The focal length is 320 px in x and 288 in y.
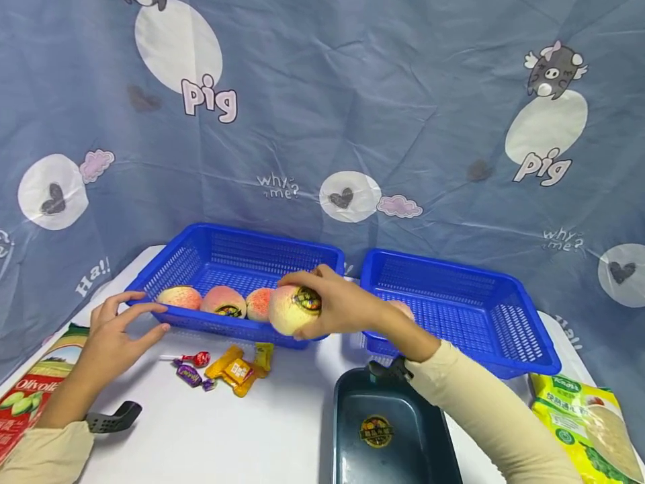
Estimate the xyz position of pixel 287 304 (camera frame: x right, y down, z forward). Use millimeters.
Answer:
(-47, 92, 427)

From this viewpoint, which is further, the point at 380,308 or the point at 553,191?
the point at 553,191

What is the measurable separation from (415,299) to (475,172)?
33.9cm

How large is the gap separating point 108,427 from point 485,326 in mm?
692

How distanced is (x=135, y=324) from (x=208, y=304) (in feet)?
0.459

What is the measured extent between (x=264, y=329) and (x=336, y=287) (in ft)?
0.586

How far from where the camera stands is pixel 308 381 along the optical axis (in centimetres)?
55.0

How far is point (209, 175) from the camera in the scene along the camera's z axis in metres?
0.655

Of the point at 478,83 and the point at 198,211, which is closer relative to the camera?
the point at 478,83

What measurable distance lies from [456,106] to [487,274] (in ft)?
1.312

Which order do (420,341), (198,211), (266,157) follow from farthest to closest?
(198,211) > (266,157) > (420,341)

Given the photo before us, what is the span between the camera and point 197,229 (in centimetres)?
69.3

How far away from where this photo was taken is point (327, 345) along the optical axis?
614 mm

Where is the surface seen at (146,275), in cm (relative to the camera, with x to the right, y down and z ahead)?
(-30.4, 6.5, 56.6)

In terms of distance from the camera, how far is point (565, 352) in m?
0.685

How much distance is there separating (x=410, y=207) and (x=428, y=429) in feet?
1.419

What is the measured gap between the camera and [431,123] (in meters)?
0.540

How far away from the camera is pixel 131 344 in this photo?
1.451 feet

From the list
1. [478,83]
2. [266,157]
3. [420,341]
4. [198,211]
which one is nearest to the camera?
[420,341]

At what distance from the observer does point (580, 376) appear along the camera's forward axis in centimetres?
63.2

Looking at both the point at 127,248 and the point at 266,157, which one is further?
the point at 127,248

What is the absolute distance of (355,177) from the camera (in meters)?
0.619

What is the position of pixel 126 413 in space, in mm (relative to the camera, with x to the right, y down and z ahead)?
(-251, 244, 420)
